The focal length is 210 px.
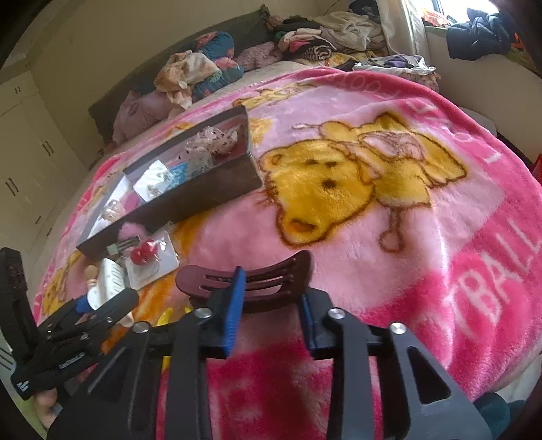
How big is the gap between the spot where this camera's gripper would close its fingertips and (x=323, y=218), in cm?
6.1

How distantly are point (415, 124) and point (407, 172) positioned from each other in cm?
12.2

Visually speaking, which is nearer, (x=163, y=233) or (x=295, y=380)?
(x=295, y=380)

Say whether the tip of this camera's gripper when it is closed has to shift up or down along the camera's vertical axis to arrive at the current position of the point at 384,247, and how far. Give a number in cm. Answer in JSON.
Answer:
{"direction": "up", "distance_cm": 2.0}

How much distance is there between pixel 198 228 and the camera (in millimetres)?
192

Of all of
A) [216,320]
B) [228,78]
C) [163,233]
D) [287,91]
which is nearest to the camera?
[216,320]

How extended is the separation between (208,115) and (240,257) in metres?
0.517

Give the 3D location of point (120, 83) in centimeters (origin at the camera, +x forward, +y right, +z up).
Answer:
(137.8, -155.7, 145.2)

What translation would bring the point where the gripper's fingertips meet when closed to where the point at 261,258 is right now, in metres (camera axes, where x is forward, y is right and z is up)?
(0.021, -0.007, 0.010)

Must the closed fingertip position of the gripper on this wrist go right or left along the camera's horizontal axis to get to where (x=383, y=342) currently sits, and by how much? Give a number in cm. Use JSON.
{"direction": "right", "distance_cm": 4.3}

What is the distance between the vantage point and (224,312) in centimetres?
7.7

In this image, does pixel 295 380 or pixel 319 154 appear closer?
pixel 295 380

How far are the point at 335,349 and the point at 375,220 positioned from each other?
10.3 cm

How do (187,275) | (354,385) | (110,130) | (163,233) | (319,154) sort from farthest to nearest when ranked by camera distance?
(110,130) → (319,154) → (163,233) → (187,275) → (354,385)

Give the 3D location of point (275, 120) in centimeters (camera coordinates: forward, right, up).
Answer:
(31.3, 1.0, 16.7)

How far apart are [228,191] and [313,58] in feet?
4.856

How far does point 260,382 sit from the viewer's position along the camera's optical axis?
0.301ft

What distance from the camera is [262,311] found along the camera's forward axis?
10.8 centimetres

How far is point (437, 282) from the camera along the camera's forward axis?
0.285 ft

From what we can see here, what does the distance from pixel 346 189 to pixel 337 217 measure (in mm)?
31

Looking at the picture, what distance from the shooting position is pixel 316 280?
4.85 inches

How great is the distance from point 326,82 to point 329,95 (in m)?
0.097

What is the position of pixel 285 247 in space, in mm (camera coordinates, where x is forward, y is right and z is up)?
(149, 11, -18)

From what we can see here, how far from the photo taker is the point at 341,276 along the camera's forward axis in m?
0.119

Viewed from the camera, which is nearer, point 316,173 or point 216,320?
point 216,320

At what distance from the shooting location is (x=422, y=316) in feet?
0.268

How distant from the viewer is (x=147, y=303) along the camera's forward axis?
160 millimetres
